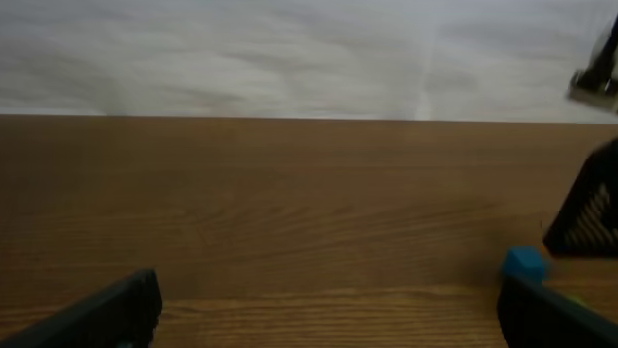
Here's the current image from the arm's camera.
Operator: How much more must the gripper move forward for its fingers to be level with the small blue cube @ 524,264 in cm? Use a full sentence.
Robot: The forward distance from the fingertips along the gripper's axis to the small blue cube @ 524,264 is 18.5 cm.
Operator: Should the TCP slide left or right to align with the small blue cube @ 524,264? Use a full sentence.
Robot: With respect to the fingers, the small blue cube @ 524,264 is located on the right.
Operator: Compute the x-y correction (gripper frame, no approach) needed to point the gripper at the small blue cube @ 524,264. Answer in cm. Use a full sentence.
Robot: The alignment correction needed for the small blue cube @ 524,264 in the end effector's frame is 17.0 cm to the right and 15.0 cm down.
